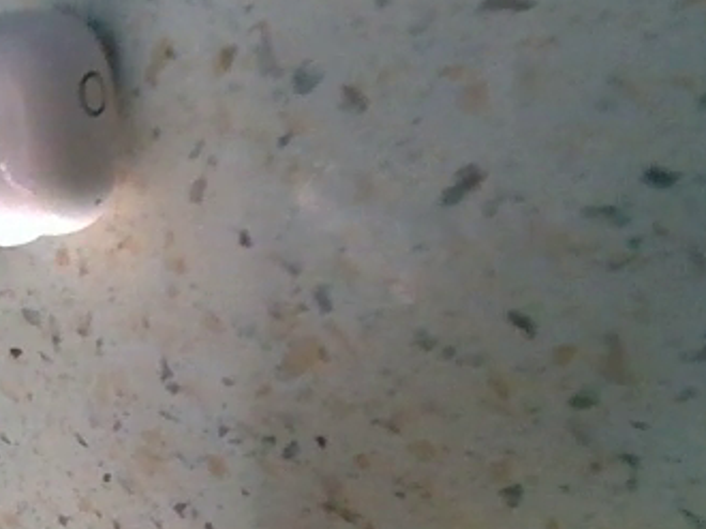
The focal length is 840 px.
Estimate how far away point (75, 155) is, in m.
0.082
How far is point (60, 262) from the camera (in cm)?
10.0
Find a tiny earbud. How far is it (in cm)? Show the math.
Pixel: (31, 178)
Edges: (27, 242), (39, 11)
Size in pixels = √((39 − 27)² + (242 − 11)²) = 231 px
Actual size ≈ 2.3 cm
Depth = focal length × actual size ÷ size in pixels = 840 × 2.3 ÷ 231 = 8.4 cm
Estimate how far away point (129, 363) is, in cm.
10.0
